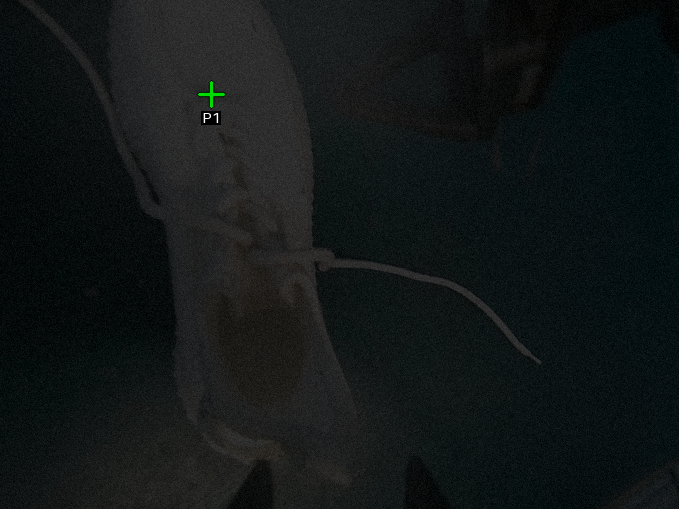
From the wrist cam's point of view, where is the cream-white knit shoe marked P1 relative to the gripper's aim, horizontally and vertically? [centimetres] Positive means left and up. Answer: 5.6, 9.3
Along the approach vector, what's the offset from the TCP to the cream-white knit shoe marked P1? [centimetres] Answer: 10.9
